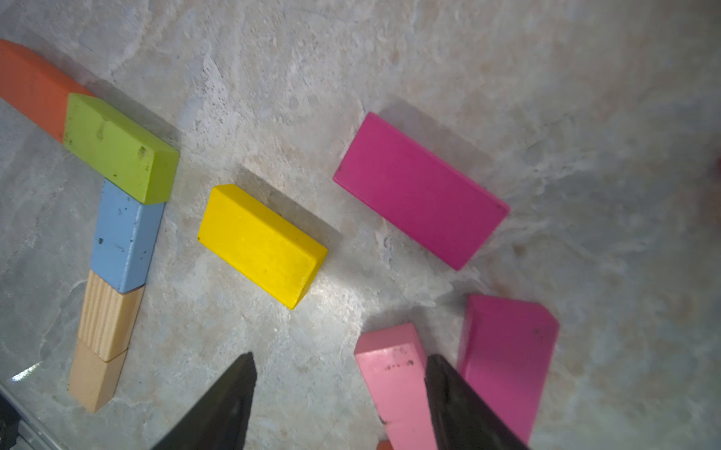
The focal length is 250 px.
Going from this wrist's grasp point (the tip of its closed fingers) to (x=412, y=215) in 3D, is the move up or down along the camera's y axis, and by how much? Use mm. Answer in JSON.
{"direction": "up", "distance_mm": 54}

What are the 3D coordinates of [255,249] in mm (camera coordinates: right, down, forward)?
(-43, 11, 121)

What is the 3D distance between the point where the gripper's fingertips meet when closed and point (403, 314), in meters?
0.040

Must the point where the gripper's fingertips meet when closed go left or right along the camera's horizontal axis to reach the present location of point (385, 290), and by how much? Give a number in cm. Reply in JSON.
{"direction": "right", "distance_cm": 1.9}

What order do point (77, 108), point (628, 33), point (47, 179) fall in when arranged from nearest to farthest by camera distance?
point (628, 33) → point (77, 108) → point (47, 179)

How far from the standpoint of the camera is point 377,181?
9.8cm

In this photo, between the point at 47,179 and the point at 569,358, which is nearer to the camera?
the point at 569,358

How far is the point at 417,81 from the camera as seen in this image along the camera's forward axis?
10.5cm

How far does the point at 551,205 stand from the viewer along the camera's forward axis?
99mm

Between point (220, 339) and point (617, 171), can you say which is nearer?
point (617, 171)

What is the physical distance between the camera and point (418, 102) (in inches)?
4.17

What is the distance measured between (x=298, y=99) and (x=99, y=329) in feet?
0.639

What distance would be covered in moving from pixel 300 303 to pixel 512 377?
0.100 meters

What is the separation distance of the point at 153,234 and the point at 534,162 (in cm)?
20.2

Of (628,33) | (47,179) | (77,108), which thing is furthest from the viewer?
(47,179)

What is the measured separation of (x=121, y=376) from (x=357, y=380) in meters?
0.194

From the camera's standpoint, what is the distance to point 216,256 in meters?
0.149

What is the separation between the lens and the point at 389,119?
109 millimetres

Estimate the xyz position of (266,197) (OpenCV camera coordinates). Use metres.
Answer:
(-0.040, -0.013, 0.131)

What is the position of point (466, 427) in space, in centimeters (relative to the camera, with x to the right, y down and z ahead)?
(3.1, 4.8, 6.4)

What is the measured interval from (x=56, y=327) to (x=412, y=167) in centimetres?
30.6

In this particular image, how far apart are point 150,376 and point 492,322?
232 millimetres

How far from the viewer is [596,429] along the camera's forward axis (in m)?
0.110

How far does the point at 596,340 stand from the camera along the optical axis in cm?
10.4

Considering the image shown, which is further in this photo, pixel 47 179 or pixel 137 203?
pixel 47 179

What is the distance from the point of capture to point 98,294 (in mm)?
163

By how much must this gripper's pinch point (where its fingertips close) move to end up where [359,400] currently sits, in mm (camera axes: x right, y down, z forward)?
(8, 41, 45)
